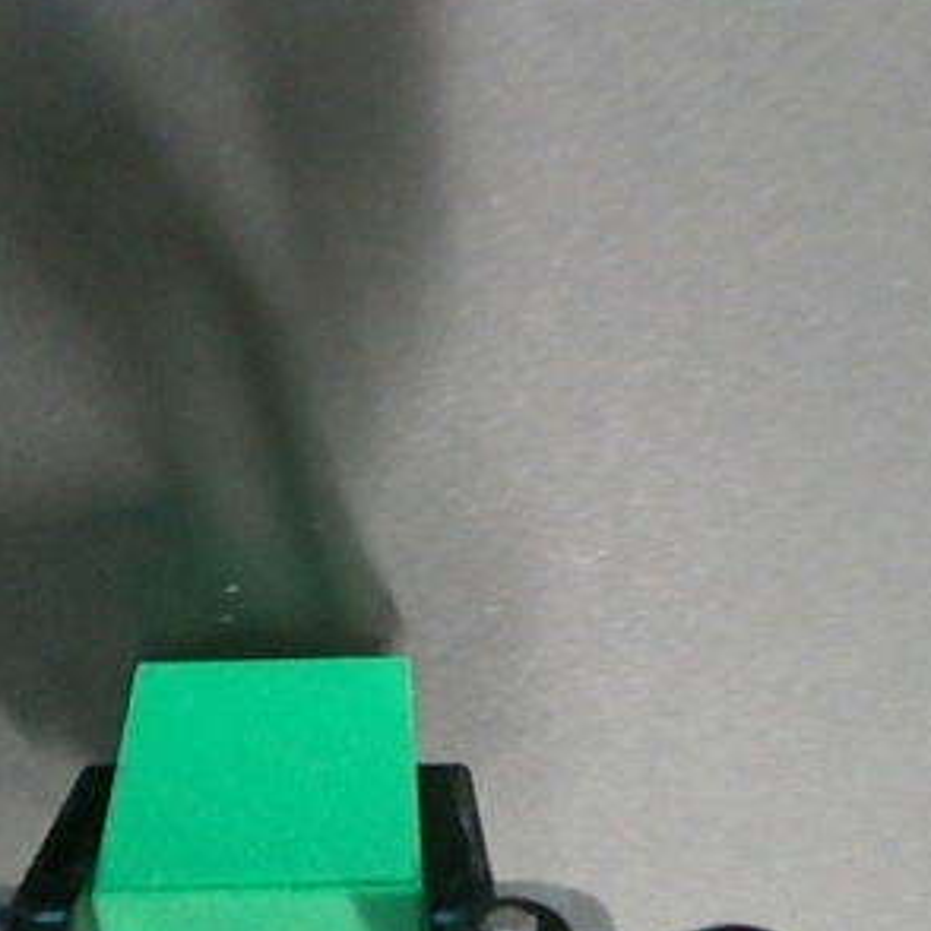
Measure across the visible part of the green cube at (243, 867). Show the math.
Actual span ≈ 3.4 cm
Edge pixels: (96, 870), (423, 864)
Span in pixels = √((423 − 96)² + (870 − 864)²) = 327 px
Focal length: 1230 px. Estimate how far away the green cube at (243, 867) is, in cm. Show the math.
Distance = focal length × actual span ÷ span in pixels = 1230 × 3.4 ÷ 327 = 12.8 cm
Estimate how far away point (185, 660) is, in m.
0.157
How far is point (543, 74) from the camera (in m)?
0.121
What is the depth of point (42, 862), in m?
0.137
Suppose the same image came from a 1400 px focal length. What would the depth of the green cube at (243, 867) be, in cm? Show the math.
Distance = focal length × actual span ÷ span in pixels = 1400 × 3.4 ÷ 327 = 14.6 cm
